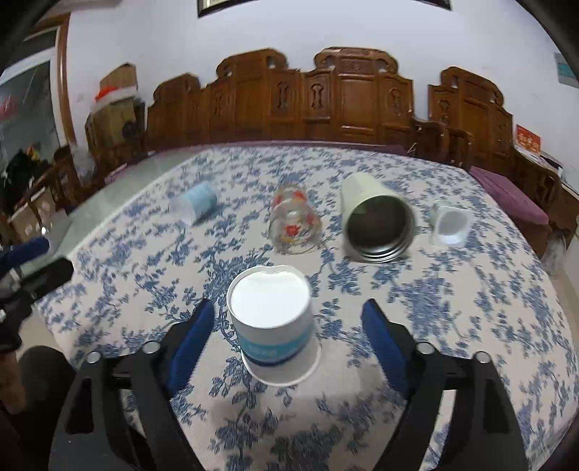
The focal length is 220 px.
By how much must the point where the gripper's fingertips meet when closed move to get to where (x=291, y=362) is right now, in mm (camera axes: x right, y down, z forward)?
(1, 45, 11)

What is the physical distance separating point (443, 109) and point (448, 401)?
4.867 feet

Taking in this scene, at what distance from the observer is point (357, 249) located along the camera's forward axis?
0.262 m

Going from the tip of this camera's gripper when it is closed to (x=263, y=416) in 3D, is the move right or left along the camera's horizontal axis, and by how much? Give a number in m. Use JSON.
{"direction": "left", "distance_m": 0.021}

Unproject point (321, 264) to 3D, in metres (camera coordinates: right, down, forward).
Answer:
(0.041, 0.024, 0.269)

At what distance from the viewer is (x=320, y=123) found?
1.201 meters

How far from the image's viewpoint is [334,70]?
1.024 m

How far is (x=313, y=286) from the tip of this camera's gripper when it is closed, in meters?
0.117

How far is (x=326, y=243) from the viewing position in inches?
11.77

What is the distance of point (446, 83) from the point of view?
2.712 feet

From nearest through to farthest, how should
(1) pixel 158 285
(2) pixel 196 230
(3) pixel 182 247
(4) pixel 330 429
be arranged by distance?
1. (4) pixel 330 429
2. (1) pixel 158 285
3. (3) pixel 182 247
4. (2) pixel 196 230

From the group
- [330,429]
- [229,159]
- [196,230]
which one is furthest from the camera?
[229,159]

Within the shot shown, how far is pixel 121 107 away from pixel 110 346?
2113mm

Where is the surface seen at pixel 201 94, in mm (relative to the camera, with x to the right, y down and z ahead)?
(-653, -1122, 1302)

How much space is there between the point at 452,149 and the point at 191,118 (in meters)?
1.711

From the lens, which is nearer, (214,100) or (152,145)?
(214,100)

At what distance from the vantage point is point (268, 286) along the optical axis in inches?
5.47

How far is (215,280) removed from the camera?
0.257 metres

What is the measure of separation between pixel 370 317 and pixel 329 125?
1335mm

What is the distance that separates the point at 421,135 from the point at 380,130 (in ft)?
1.063

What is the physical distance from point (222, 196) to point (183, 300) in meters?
0.264

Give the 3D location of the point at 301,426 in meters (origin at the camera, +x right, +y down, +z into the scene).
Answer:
(0.010, 0.139, 0.128)

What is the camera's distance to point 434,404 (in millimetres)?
43

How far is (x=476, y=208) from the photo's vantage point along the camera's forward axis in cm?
36.2

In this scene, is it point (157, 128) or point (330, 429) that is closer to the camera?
point (330, 429)

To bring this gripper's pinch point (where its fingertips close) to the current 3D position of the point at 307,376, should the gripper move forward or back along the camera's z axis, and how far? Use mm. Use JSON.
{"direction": "forward", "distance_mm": 34}

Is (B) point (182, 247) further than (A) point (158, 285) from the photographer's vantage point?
Yes
